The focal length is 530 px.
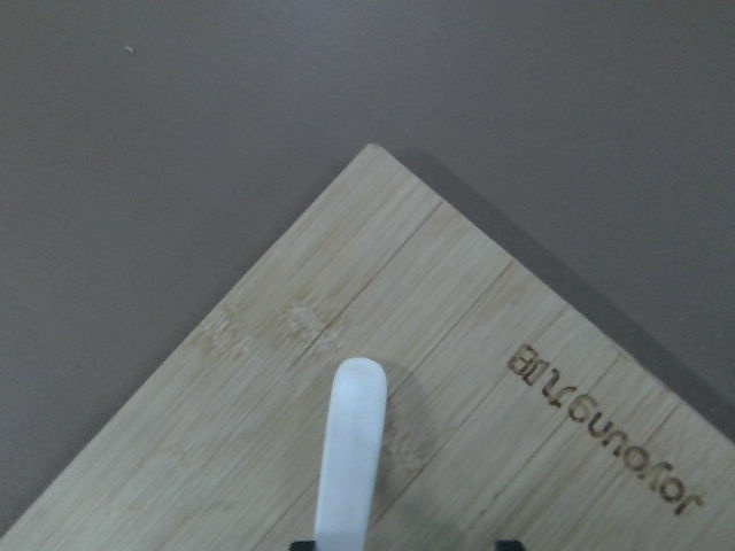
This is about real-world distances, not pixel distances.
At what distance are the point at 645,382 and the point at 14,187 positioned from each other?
0.240m

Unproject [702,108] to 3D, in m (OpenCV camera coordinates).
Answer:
(0.123, -0.063, 0.196)

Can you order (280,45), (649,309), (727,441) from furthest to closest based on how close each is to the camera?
(280,45)
(649,309)
(727,441)

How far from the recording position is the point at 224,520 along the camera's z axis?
0.171 metres

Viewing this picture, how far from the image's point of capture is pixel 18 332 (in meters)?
0.200

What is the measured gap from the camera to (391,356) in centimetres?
17.5

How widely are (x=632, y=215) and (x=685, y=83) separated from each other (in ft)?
0.182

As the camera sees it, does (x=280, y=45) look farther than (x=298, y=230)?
Yes

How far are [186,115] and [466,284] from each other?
0.127m

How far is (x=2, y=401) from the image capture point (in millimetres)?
196

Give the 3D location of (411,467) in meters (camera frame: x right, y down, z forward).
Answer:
(0.014, 0.060, 0.169)

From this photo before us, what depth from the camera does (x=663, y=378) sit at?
0.182m

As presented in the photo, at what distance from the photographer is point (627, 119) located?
197mm

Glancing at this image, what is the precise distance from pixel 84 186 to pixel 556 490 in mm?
201

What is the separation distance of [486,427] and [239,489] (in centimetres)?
8.2

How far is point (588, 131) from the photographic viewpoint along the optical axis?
197 millimetres

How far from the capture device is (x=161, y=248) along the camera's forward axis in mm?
201

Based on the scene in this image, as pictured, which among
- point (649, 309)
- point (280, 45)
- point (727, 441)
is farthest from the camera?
point (280, 45)

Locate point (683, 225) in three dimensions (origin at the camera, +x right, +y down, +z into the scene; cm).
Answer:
(11.3, -1.9, 19.0)

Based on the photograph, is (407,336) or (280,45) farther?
(280,45)

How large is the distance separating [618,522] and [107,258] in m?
0.197

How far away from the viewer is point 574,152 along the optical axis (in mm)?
197

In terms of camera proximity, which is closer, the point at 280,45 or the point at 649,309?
the point at 649,309
